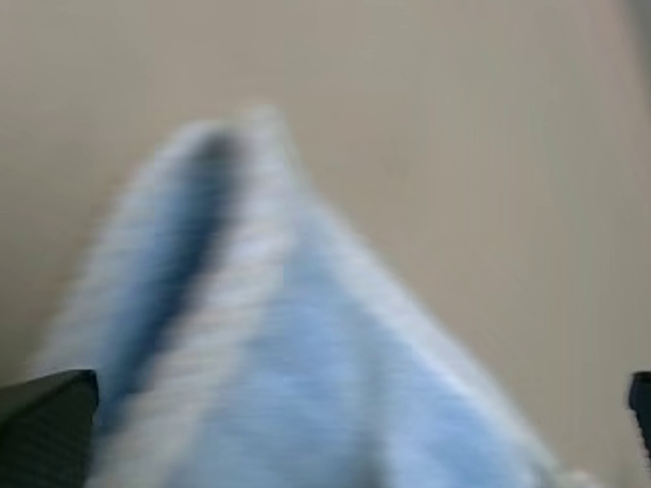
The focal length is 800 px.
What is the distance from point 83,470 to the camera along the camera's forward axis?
0.089m

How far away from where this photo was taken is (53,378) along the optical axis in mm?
87

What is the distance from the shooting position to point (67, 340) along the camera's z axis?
0.349 ft

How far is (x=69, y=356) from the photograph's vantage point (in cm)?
10.6
